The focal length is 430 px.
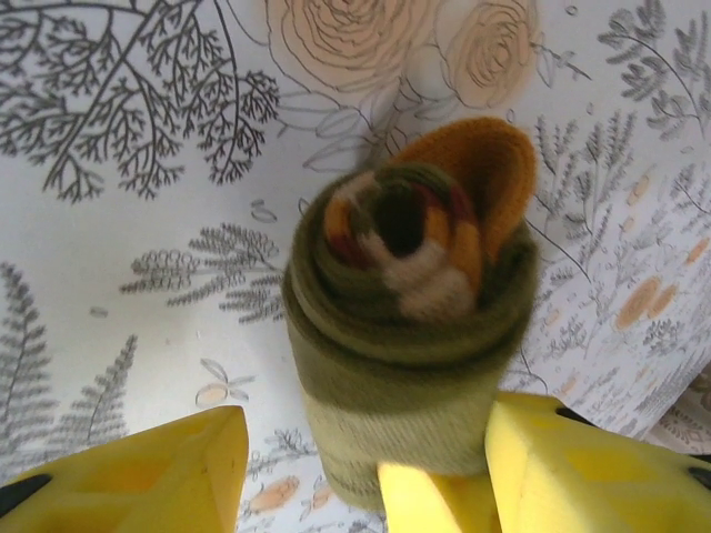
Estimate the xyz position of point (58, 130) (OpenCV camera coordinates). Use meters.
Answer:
(-0.049, -0.022, 0.070)

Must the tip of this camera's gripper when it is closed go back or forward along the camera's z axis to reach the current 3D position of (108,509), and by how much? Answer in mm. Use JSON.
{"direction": "back", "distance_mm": 35}

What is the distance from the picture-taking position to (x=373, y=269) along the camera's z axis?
82 millimetres

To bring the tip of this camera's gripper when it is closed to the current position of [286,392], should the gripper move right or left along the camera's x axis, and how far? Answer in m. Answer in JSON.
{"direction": "left", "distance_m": 0.024}

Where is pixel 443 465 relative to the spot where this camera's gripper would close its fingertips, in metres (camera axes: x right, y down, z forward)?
(0.017, 0.010, 0.002)

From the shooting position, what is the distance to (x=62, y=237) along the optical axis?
0.078m

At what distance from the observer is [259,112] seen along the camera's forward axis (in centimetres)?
8.5

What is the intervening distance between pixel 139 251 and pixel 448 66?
0.266ft

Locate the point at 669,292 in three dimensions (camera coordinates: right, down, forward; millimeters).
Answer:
(208, 17, 287)

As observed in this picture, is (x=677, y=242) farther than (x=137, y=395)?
Yes

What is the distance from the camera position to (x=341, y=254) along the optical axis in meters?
0.084

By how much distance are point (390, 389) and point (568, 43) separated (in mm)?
107

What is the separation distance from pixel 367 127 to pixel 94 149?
0.055 metres

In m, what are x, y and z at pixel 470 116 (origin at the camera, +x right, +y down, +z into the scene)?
(0.030, -0.040, 0.115)

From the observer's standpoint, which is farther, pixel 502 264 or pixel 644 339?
pixel 644 339

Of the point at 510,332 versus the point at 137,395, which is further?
the point at 137,395

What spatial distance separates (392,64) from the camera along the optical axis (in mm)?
95

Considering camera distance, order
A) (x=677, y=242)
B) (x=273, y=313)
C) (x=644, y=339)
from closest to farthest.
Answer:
(x=273, y=313), (x=677, y=242), (x=644, y=339)

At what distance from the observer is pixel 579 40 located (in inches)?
4.79

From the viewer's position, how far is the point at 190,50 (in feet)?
0.242

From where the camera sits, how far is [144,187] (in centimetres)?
8.1

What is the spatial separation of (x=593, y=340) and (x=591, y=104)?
165mm

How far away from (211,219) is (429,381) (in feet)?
0.182

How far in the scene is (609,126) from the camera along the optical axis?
15.1 cm

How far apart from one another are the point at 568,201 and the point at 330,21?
0.387 ft

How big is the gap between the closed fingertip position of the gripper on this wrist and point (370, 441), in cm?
0.4

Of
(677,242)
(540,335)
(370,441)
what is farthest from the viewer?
(677,242)
